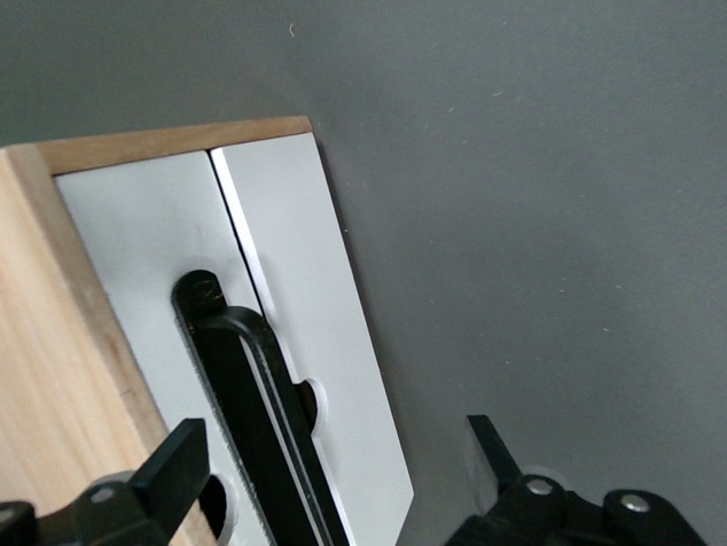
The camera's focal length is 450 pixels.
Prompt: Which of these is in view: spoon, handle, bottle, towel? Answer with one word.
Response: Handle

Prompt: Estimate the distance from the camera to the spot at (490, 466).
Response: 11.8 centimetres

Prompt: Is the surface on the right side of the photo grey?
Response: Yes, the surface on the right is grey.

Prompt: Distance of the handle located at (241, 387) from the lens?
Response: 21.8 centimetres

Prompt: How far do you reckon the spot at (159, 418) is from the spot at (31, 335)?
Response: 6.1 centimetres

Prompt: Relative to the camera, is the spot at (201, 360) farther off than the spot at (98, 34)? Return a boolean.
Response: false

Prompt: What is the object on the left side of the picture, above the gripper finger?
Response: It is a wooden box with white panels on its front.

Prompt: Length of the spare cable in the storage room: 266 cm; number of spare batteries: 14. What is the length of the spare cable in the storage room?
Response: The spare cable in the storage room is 266 cm long.

